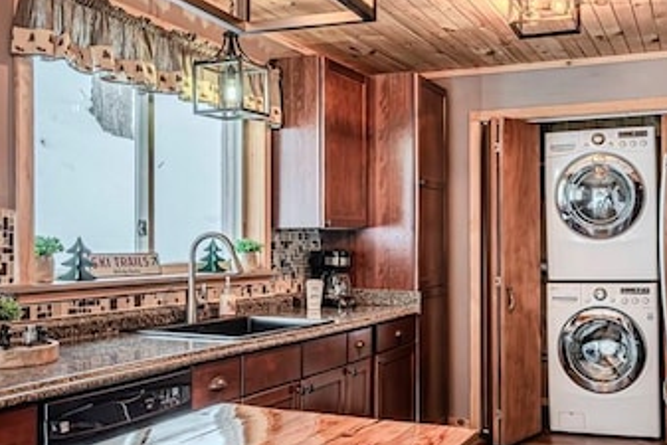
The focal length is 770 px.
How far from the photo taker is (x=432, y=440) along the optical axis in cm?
139

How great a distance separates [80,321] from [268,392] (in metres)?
0.73

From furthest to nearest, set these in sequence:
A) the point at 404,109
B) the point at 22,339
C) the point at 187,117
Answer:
the point at 404,109
the point at 187,117
the point at 22,339

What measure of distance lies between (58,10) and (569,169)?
3.33m

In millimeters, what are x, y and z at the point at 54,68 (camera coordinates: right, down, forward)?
(-1036, -576, 2934)

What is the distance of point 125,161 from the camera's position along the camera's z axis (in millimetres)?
3273

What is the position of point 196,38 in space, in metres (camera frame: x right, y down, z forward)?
(-0.60, -0.82, 3.48)

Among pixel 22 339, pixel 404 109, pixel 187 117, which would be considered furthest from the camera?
pixel 404 109

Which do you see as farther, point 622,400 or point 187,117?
point 622,400

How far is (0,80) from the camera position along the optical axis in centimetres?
263

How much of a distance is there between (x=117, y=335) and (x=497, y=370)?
2450mm

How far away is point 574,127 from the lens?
5164 millimetres

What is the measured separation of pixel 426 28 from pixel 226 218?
56.4 inches

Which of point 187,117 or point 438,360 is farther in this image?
point 438,360

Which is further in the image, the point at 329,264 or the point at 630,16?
the point at 329,264

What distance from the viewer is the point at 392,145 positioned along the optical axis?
4.53 metres

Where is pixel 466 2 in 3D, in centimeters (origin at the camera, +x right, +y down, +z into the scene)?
(62, -102, 354)

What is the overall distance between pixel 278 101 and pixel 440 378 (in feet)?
6.51

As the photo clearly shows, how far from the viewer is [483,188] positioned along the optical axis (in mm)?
4767

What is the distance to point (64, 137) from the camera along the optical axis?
2.97 meters

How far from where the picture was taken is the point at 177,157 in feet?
11.8

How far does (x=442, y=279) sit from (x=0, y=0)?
3.03 metres

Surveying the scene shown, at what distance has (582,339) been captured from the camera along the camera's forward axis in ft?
16.0
